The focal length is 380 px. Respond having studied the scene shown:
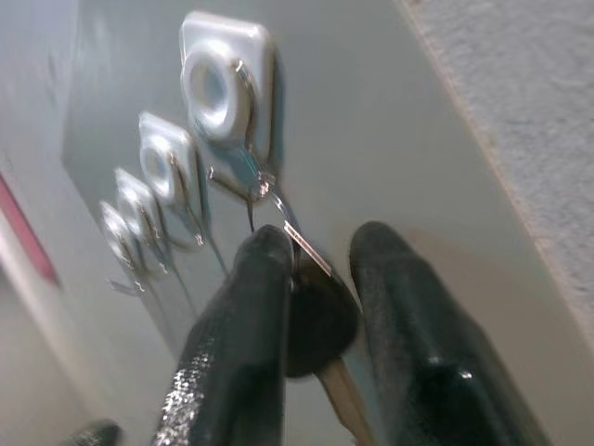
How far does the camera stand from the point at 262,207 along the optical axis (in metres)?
0.132

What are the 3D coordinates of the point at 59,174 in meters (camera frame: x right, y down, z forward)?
(-0.212, -0.040, 0.341)

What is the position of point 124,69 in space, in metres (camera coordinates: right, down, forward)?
(-0.075, -0.066, 0.166)

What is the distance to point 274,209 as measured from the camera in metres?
0.128

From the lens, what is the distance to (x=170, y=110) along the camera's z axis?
15.4cm

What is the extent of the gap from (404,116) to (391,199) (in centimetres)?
2.0

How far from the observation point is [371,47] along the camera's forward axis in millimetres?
82

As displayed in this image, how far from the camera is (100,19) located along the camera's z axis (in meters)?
0.167

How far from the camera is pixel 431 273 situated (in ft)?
0.263

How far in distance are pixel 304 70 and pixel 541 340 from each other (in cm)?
8.4

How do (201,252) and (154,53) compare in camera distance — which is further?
(201,252)

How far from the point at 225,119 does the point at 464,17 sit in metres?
0.077

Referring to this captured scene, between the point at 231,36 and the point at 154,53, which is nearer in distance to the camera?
the point at 231,36

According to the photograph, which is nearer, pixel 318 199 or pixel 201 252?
pixel 318 199

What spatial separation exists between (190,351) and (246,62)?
3.28 inches

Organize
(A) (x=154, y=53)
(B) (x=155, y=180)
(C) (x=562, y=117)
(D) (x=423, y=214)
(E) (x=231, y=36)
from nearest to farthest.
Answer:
(C) (x=562, y=117) < (D) (x=423, y=214) < (E) (x=231, y=36) < (A) (x=154, y=53) < (B) (x=155, y=180)

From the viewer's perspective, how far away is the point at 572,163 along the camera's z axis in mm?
68

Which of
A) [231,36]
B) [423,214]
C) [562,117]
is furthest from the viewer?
[231,36]

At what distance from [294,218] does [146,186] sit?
115 mm

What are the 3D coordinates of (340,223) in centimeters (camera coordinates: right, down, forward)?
(1.3, 0.1, 10.9)

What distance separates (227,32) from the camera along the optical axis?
11.1cm

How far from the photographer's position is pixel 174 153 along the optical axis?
0.535 ft
